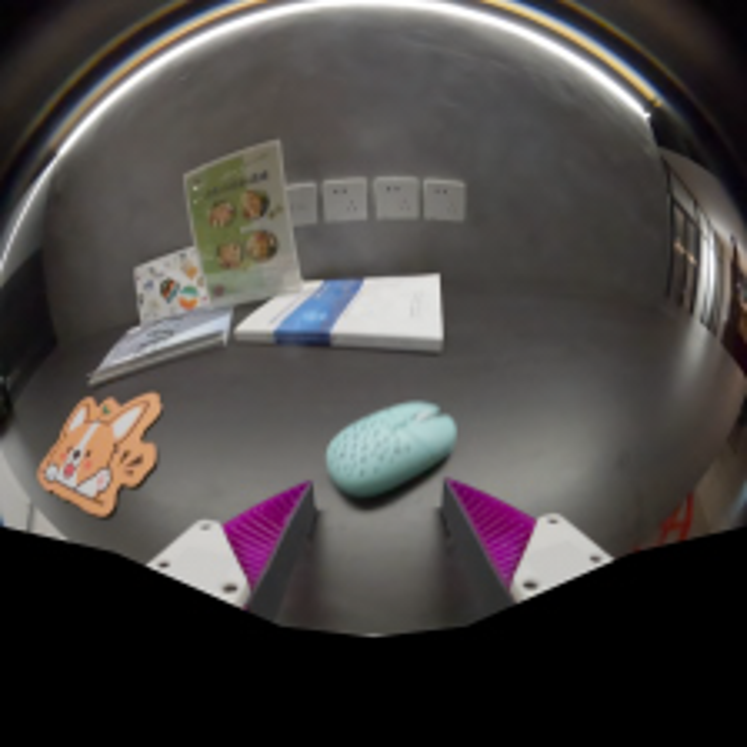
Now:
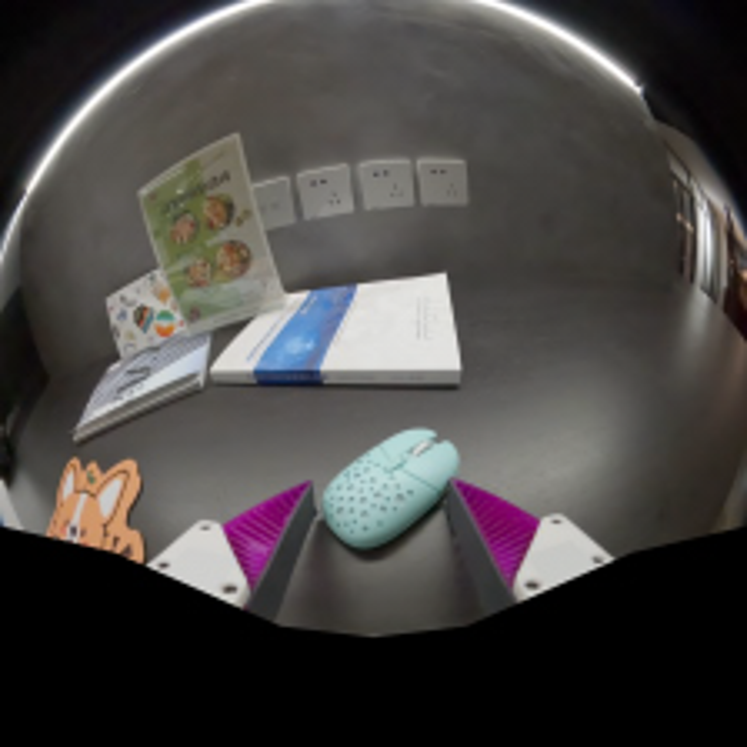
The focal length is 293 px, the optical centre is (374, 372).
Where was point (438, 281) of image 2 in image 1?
[432, 281]
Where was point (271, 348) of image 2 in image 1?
[290, 317]
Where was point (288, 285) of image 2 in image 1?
[306, 274]
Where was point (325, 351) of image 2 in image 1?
[335, 320]
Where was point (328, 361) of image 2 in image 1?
[337, 327]
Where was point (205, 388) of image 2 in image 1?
[227, 345]
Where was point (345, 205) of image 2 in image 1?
[360, 212]
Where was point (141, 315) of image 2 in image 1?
[167, 287]
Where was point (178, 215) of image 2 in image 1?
[218, 201]
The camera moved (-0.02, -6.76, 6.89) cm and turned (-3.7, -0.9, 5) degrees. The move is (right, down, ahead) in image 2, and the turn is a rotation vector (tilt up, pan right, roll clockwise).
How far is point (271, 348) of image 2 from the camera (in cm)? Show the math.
Match in image 1: (290, 317)
Lens distortion: small
Corrected for the turn = (290, 317) rotated by (3.7, 0.9, -5) degrees = (289, 305)
Parallax in y = 305 - 348 = -43 px
Pixels from centre = 305 - 372 = -67 px
Depth = (focal length × move down - pixels from centre × move ahead) / parallax = (293 × (-6.76) - (-67) × 6.89) / (-43) = (-1980.68 - (-461.63)) / (-43) = -1519.05 / (-43) = 35.3 cm
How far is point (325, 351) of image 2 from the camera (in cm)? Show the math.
Match in image 1: (335, 320)
Lens distortion: small
Corrected for the turn = (335, 320) rotated by (3.7, 0.9, -5) degrees = (334, 304)
Parallax in y = 304 - 351 = -47 px
Pixels from centre = 304 - 372 = -68 px
Depth = (focal length × move down - pixels from centre × move ahead) / parallax = (293 × (-6.76) - (-68) × 6.89) / (-47) = (-1980.68 - (-468.52)) / (-47) = -1512.16 / (-47) = 32.2 cm
